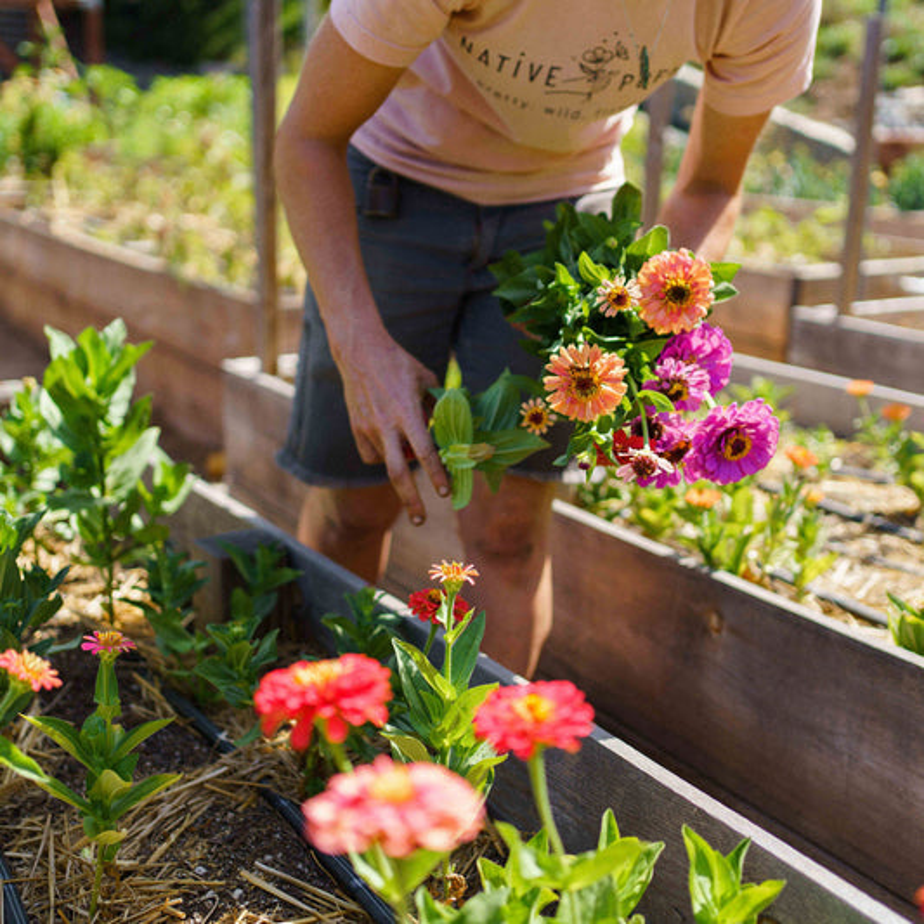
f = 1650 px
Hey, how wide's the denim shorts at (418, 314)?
35.9cm
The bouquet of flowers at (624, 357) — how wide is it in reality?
27.3cm
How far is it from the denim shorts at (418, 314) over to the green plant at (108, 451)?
38.7cm
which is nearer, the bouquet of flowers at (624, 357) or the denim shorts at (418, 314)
The bouquet of flowers
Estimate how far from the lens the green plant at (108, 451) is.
188.9cm
